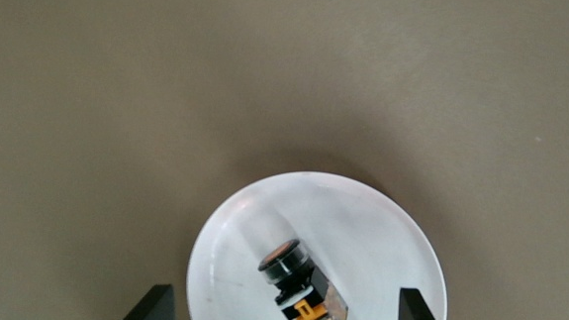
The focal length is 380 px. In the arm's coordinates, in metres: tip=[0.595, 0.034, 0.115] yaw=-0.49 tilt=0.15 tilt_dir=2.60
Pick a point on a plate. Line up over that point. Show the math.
Plate: pixel (359, 237)
Spot straight below the gripper: (321, 225)
Error right in the image ~ 0.027 m
Error up in the image ~ -0.008 m
Image right, in the arm's axes = (cos(yaw), sin(yaw)) = (cos(-0.49), sin(-0.49)) = (0.882, -0.471)
Image up, in the arm's axes = (-sin(yaw), cos(yaw)) = (0.471, 0.882)
Move = error right * image right + error up * image up = 0.027 * (0.882, -0.471) + (-0.008) * (0.471, 0.882) = (0.020, -0.020) m
New position = tip + move = (0.595, 0.034) + (0.020, -0.020) = (0.615, 0.014) m
Distance to move = sqrt(0.020**2 + (-0.020)**2) = 0.028 m
Lined up already (within 0.02 m)? 0.028 >= 0.02, so no
